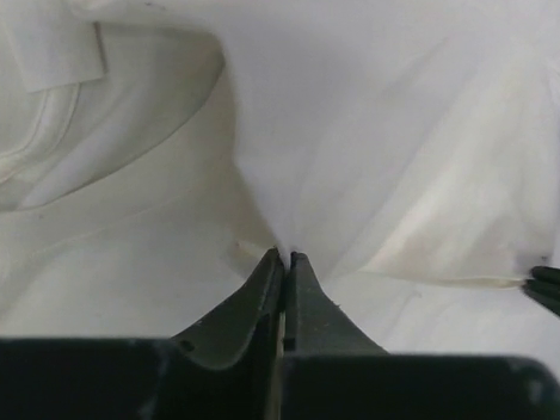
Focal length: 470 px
[request] From the camera, how far is pixel (104, 255) in millimetres?
[reply] about 191 mm
[request] From the camera, how far is pixel (514, 315) in millimetres?
[reply] about 331 mm
[request] From the camera, how far is pixel (534, 332) in millimetres?
[reply] about 355 mm
